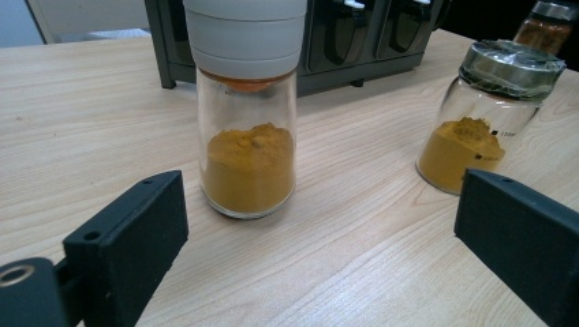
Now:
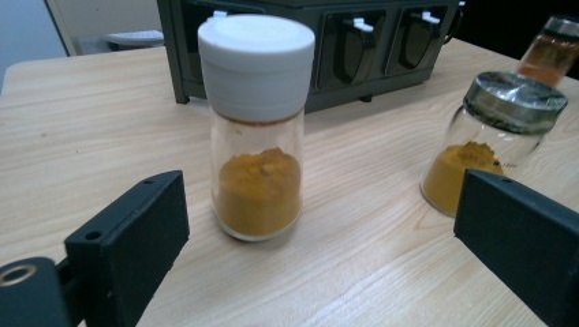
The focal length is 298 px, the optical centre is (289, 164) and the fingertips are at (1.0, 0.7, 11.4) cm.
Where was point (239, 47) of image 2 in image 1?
out of view
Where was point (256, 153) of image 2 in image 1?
[246, 129]
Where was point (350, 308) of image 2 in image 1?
[349, 283]
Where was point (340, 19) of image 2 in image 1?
out of view
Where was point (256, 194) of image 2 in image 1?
[246, 165]
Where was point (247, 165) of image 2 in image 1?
[237, 138]
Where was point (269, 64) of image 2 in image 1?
[260, 11]
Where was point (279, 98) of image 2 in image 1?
[271, 52]
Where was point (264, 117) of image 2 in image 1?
[254, 75]
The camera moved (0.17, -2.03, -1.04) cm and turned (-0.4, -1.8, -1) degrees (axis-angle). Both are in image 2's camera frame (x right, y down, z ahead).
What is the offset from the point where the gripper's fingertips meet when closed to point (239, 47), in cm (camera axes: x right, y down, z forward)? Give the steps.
In image 1: out of view, so can't triangulate
Estimated depth ~ 13.3 cm
Right of the camera = (x - centre x) * depth / focal length = (239 - 289) * 13.3 / 298 = -2.2 cm
Down from the camera = (y - centre y) * depth / focal length = (47 - 164) * 13.3 / 298 = -5.2 cm
Offset = (right, down, depth) - fingertips = (-2.2, -5.2, 13.3) - (1.0, 0.7, 11.4) = (-3.2, -5.9, 1.9) cm
Between the fingers? no
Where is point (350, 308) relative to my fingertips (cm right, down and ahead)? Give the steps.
In image 1: (349, 283)
Lens distortion: small
Corrected for the turn = (349, 283) rotated by (0.4, 1.8, 1) degrees = (357, 283)
Parallax in y = 283 - 308 = -25 px
Pixels from centre = 283 - 164 = 119 px
Depth = (focal length * move down - pixels from centre * move ahead) / parallax = (298 * (-2.03) - 119 * (-1.04)) / (-25) = (-604.94 - (-123.76)) / (-25) = -481.18 / (-25) = 19.2 cm
Right of the camera = (x - centre x) * depth / focal length = (350 - 289) * 19.2 / 298 = 3.9 cm
Down from the camera = (y - centre y) * depth / focal length = (308 - 164) * 19.2 / 298 = 9.3 cm
Offset = (right, down, depth) - fingertips = (3.9, 9.3, 19.2) - (1.0, 0.7, 11.4) = (2.9, 8.6, 7.8) cm
Between the fingers? no
